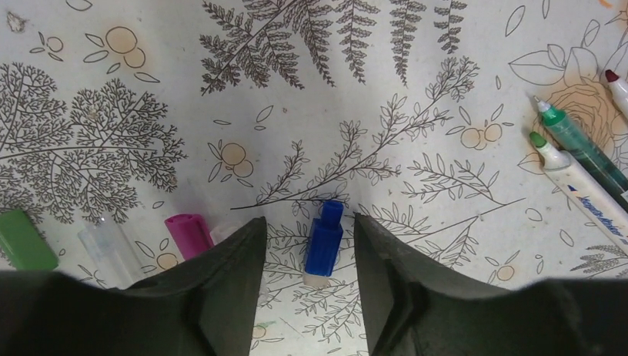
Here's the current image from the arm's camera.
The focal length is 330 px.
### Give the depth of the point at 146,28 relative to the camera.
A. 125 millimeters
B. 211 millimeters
A

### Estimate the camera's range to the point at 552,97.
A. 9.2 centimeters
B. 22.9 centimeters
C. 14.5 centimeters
C

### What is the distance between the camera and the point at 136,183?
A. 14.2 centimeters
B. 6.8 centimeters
A

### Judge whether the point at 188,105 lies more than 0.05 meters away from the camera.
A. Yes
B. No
A

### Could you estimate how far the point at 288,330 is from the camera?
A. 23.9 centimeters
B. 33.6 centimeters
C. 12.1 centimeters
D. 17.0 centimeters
D

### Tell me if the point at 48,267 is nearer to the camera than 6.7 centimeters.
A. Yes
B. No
B

